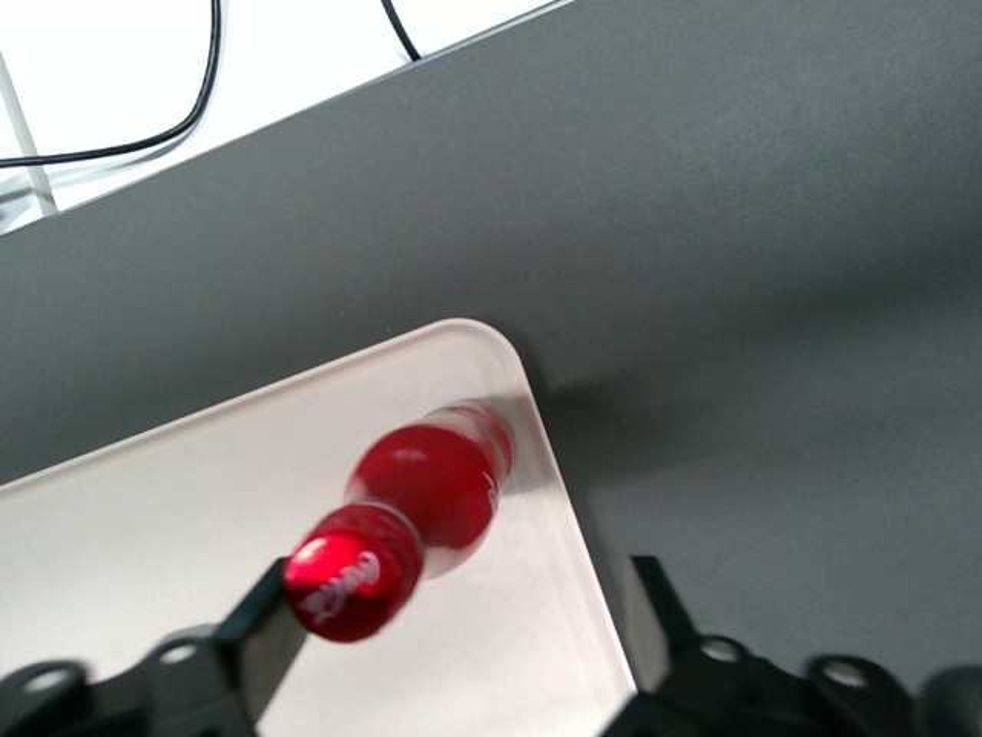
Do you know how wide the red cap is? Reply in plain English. Roughly 1.2 in.
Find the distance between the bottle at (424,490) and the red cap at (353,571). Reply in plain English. Looks like 1.7 in.
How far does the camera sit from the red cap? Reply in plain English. About 4.9 in.
